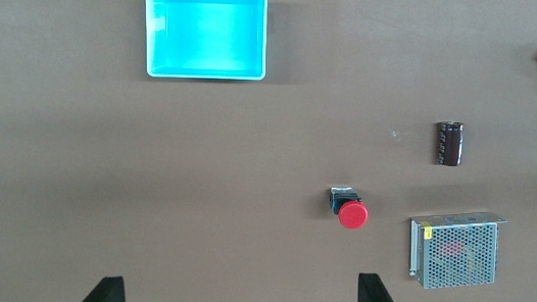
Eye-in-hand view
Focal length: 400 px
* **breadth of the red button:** 0.039 m
